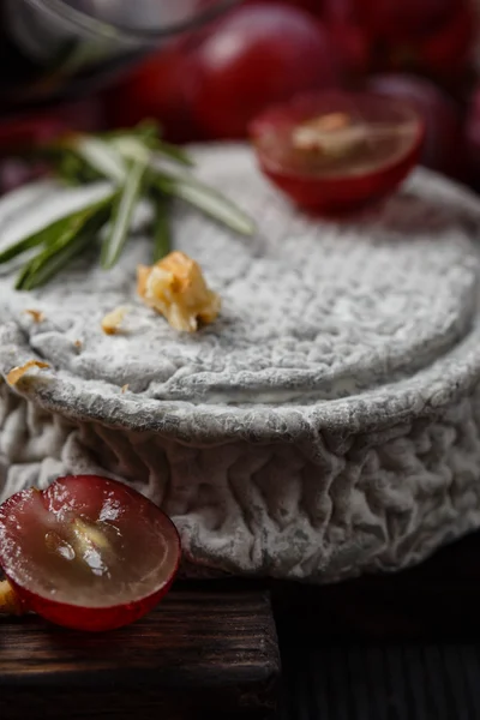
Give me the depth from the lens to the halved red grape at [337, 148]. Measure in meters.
around 0.199 meters

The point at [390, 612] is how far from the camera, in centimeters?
around 17.5 centimeters

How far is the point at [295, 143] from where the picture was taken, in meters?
around 0.203 meters

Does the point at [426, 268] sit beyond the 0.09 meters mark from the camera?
yep

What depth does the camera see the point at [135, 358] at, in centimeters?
around 16.5 centimeters

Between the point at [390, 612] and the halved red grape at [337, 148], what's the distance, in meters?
around 0.066 meters

